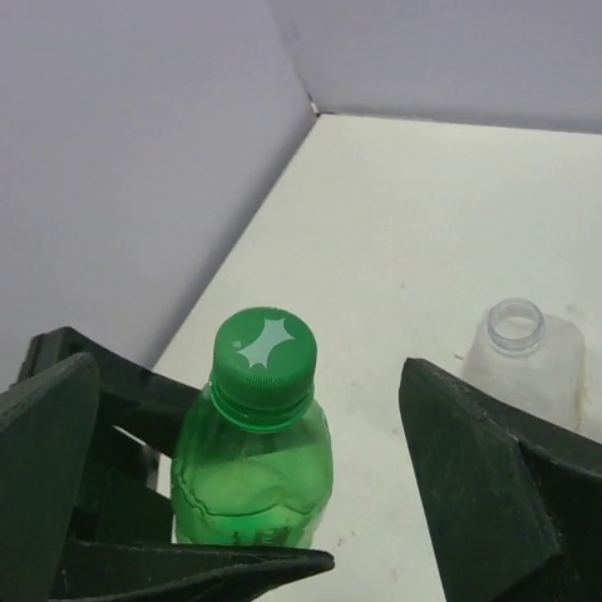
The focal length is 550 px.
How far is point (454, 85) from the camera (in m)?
0.752
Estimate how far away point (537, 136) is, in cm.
72.6
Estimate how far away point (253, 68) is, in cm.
81.3
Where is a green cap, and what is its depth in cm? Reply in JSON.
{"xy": [264, 341], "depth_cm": 15.4}
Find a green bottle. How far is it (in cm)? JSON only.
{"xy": [252, 457], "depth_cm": 17.3}
